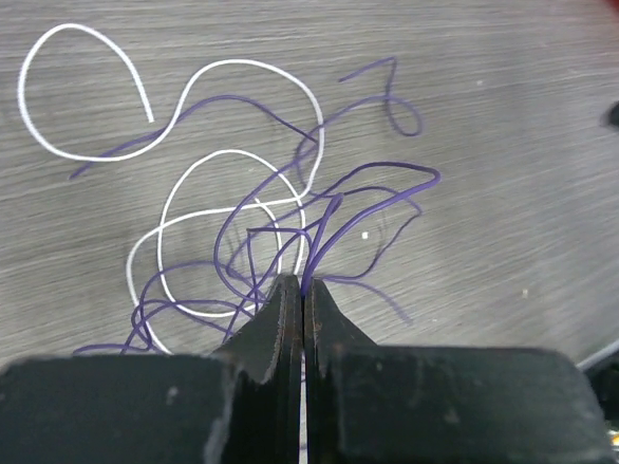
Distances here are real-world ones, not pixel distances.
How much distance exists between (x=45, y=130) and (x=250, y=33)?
0.436 feet

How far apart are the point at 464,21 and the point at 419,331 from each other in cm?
25.7

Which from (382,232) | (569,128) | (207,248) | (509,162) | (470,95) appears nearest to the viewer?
(207,248)

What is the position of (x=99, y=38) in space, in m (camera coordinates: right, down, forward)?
(-0.115, -0.106, 0.226)

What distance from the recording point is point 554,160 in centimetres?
39.6

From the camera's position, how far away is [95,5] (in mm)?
225

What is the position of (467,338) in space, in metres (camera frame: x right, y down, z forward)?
(0.134, 0.091, 0.350)

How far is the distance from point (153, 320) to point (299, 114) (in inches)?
6.28

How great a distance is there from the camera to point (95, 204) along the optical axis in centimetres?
22.6

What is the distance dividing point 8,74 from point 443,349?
0.833 feet

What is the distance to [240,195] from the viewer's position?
0.858ft

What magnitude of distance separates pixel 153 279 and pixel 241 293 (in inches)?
2.11

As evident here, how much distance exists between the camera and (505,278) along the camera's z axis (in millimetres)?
369

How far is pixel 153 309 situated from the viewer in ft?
0.787

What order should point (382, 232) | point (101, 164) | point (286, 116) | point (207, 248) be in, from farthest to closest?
point (382, 232), point (286, 116), point (207, 248), point (101, 164)

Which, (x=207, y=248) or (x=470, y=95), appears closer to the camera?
(x=207, y=248)

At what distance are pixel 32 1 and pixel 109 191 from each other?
0.335 feet

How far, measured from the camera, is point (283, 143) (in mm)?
274

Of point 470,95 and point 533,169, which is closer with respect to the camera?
point 470,95

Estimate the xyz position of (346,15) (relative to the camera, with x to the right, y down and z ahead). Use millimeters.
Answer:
(27, -153, 294)

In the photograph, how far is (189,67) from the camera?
0.247 metres

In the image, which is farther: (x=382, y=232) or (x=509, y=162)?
(x=509, y=162)

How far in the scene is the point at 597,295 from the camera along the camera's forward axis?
0.433 metres
